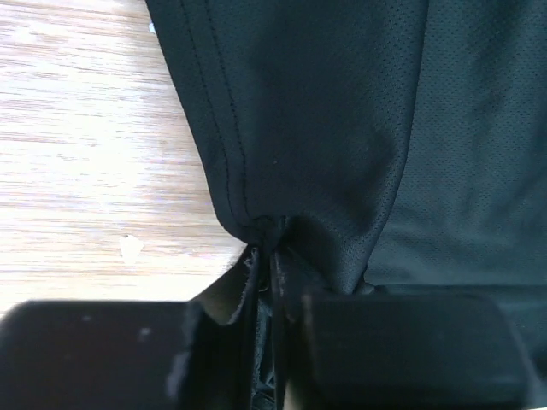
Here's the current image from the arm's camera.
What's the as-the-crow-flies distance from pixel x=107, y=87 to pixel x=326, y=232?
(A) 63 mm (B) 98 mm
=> B
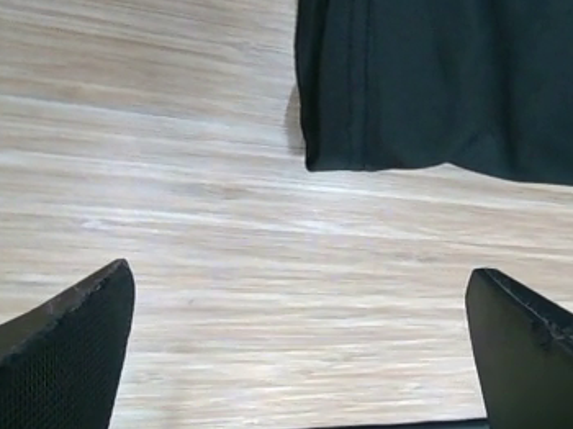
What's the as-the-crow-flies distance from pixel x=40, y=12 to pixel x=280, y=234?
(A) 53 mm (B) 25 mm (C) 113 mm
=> C
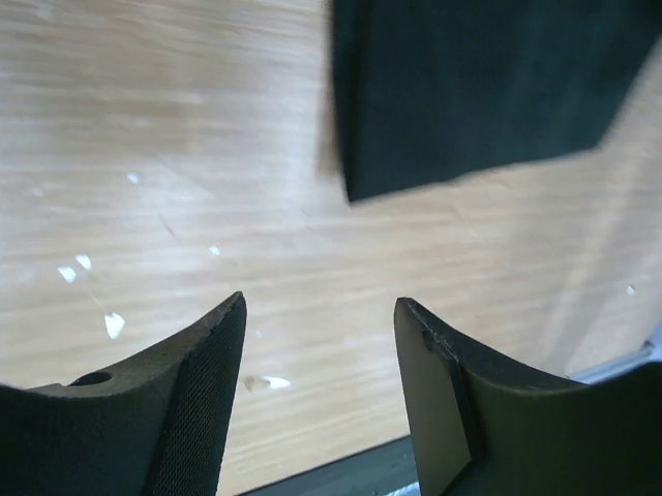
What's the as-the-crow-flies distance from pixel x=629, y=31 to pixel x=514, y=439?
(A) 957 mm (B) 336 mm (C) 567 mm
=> B
